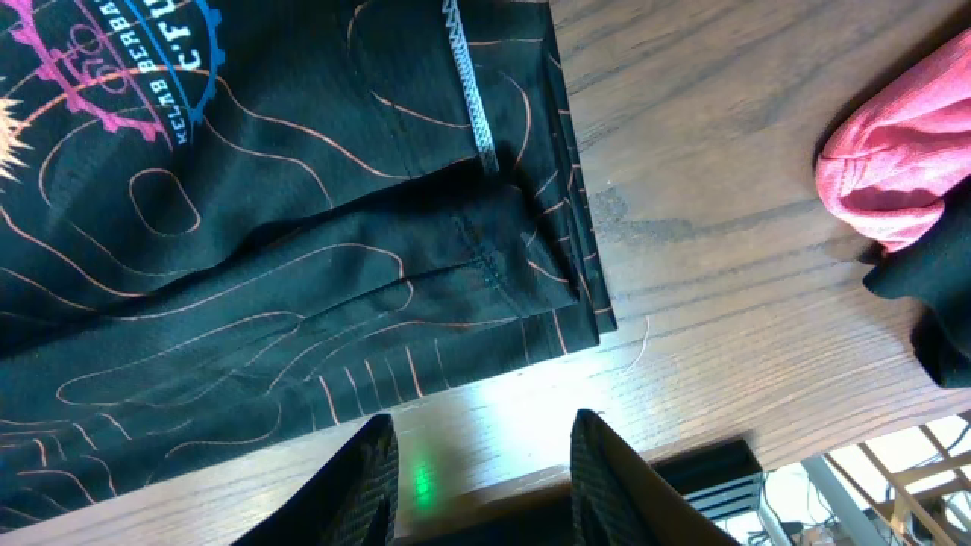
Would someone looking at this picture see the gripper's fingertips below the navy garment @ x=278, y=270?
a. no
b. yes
b
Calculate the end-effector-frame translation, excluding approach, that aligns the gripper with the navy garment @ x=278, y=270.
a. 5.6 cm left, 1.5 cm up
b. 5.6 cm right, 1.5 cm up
a
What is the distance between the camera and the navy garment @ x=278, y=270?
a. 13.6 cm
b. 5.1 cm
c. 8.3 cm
a
